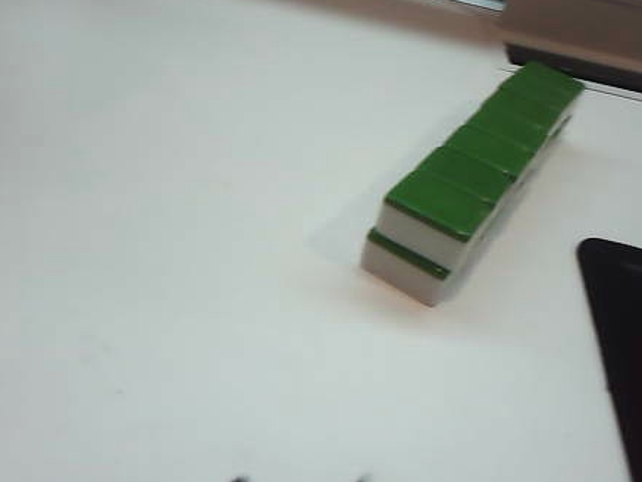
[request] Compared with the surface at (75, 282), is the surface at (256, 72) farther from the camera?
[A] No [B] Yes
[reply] [B]
